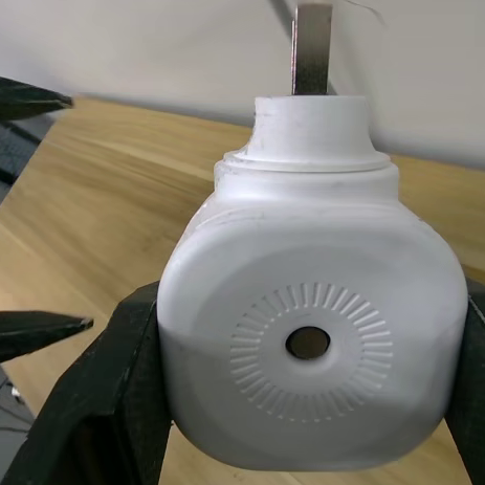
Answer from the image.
How much is the width of the bottle at <311, 301>?
My estimate is 5.4 centimeters.
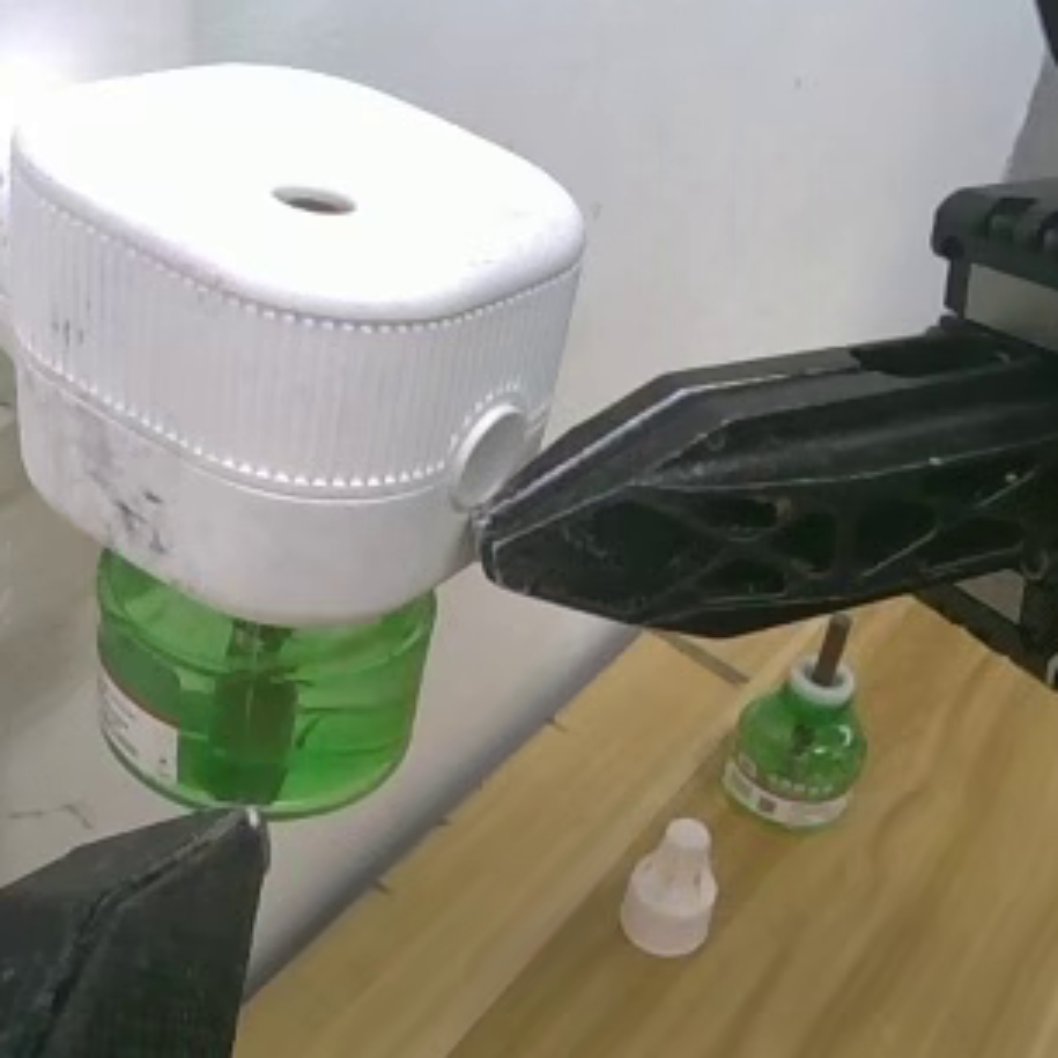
How much is the width of the white cap at <674, 882>?
My estimate is 2.5 centimeters.
